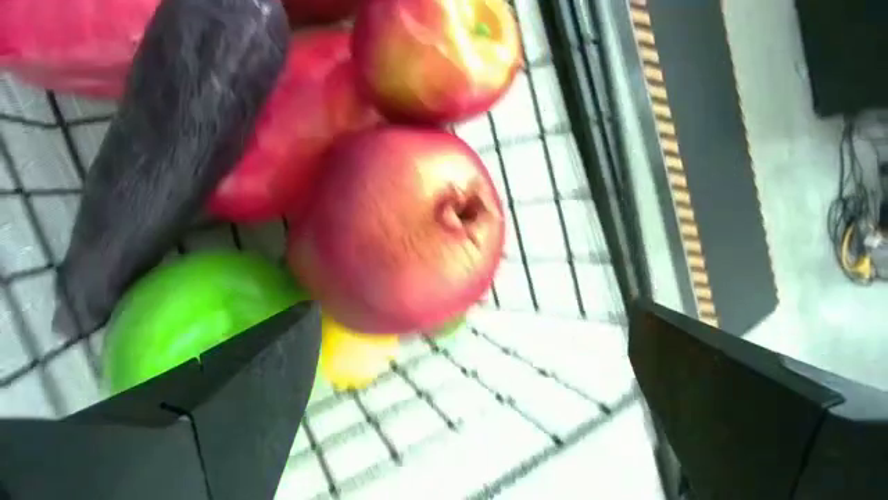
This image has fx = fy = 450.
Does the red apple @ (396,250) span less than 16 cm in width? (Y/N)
Y

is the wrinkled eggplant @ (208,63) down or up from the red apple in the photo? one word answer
Up

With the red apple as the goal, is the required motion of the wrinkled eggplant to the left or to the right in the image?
Right

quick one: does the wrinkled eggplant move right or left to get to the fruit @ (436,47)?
Right

